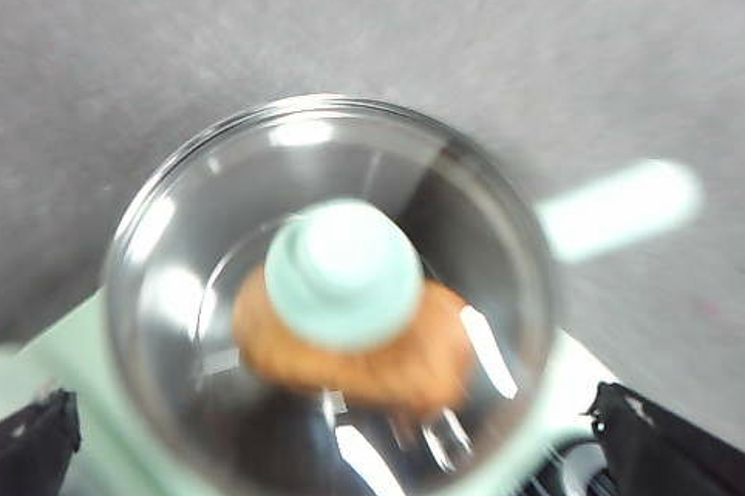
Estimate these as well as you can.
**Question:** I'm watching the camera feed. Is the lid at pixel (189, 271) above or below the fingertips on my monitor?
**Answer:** above

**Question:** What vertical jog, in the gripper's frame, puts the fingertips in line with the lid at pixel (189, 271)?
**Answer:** down 3.1 cm

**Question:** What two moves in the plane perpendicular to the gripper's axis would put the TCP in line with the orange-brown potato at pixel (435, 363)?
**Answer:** right 3.2 cm and down 5.3 cm

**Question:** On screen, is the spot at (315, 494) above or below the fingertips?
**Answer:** below

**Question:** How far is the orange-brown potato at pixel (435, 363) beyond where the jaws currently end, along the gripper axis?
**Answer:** 10.5 cm

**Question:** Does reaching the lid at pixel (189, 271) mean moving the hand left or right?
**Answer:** left

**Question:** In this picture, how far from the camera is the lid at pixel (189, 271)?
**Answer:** 26.0 cm

